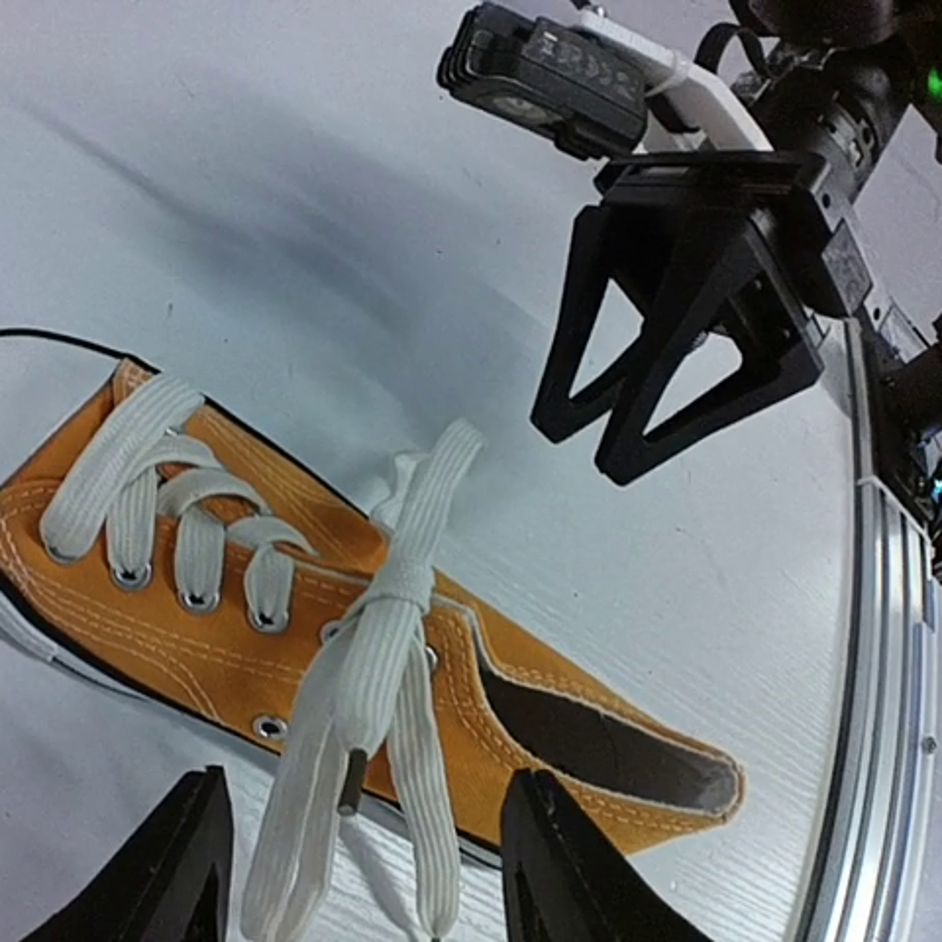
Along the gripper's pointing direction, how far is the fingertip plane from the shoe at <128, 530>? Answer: around 2.4 in
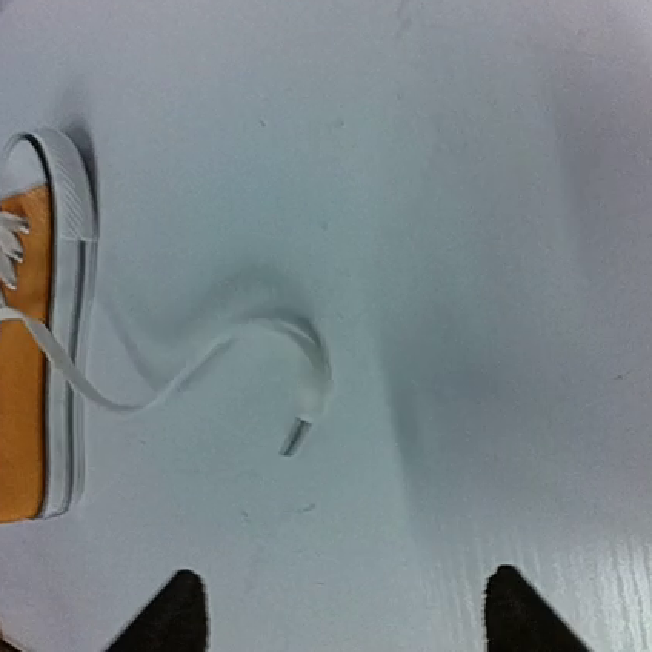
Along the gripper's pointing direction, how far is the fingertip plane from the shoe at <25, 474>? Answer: around 5.1 in
